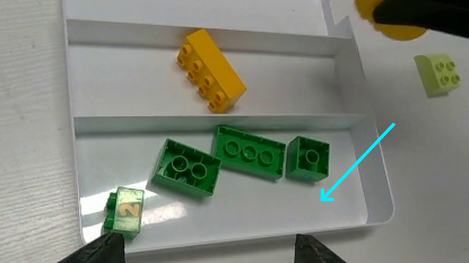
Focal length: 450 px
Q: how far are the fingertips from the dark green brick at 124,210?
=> 175 mm
